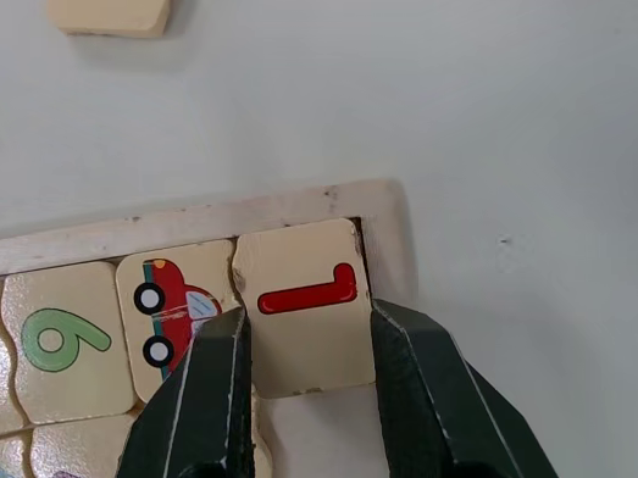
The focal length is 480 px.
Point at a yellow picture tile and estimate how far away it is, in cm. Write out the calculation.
Location: (61, 311)
Opposite edges: (54, 268), (79, 418)
Apparent size = √((79 − 54)² + (418 − 268)²) = 152 px
Physical size ≈ 3.5 cm
Distance from the camera = focal length × physical size / apparent size = 480 × 3.5 / 152 = 11.1 cm
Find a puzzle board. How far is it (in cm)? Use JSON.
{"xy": [373, 204], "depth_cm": 10.3}
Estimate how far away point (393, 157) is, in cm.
10.4
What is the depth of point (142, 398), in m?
0.107
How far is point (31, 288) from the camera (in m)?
0.107
